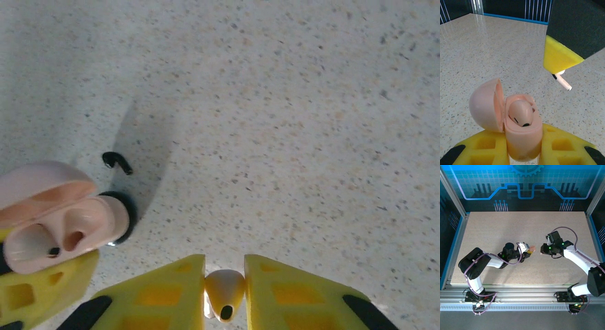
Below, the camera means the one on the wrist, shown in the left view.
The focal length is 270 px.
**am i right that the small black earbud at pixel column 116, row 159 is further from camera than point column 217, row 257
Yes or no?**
yes

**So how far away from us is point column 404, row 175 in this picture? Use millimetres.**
about 155 mm

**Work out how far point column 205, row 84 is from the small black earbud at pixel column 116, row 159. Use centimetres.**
about 10.8 cm

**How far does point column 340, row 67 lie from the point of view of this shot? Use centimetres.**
about 16.7 cm

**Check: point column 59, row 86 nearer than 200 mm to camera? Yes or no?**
no

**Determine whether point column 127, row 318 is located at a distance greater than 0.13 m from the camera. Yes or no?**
no

